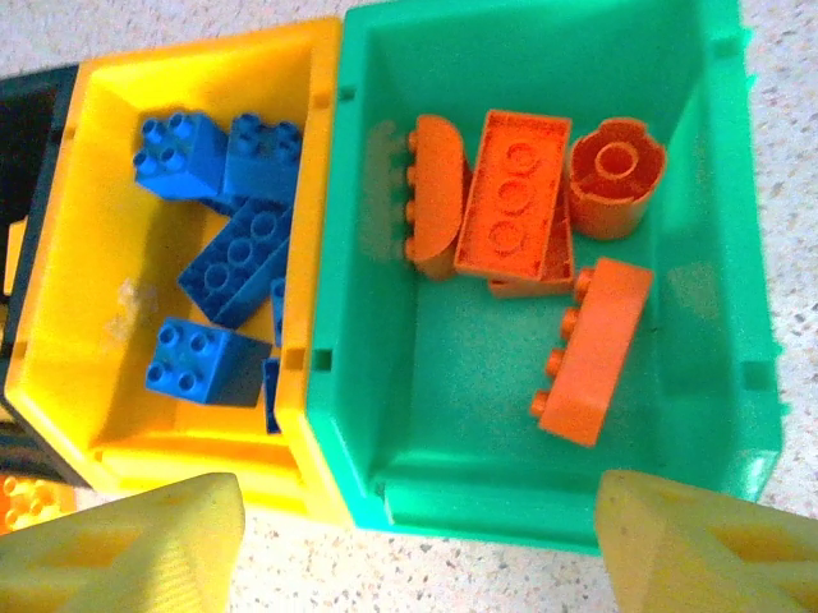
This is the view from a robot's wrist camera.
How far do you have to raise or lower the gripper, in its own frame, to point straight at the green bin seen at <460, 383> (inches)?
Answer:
1.9 inches down
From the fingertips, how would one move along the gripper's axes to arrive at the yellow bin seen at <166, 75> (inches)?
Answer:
3.9 inches left, 2.7 inches up, 6.0 inches forward
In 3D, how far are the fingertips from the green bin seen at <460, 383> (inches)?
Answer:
4.7 inches
